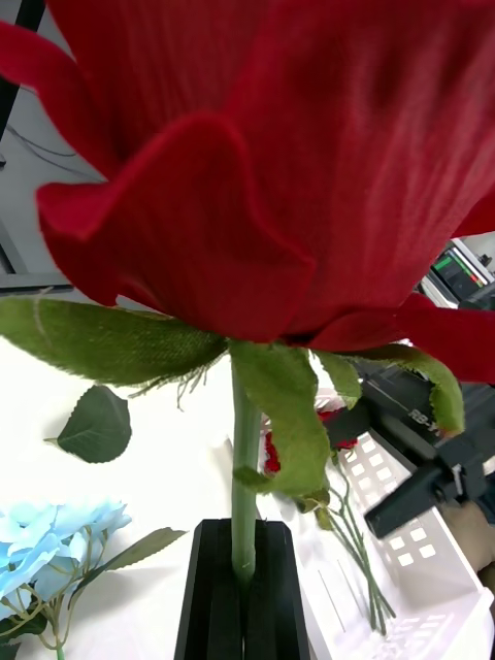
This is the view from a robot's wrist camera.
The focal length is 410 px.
Operator: Who is nearer to the camera, the surface at (50, 130) or the surface at (409, 385)?
Robot: The surface at (409, 385) is nearer.
Operator: Estimate the distance between the camera and the surface at (19, 208). A rough figure will do.
Robot: 1758 mm from the camera.
Operator: How much farther than the surface at (377, 654) is the surface at (25, 132) from the camera? A rough figure will do.
Robot: Something like 1637 mm.
Operator: Give me the depth of the surface at (319, 589). A rough figure will do.
Robot: About 526 mm from the camera.
Operator: Could you tell me how far apart the surface at (196, 440) and the surface at (50, 130) really are? A rough figure will do.
Robot: Just about 2425 mm.
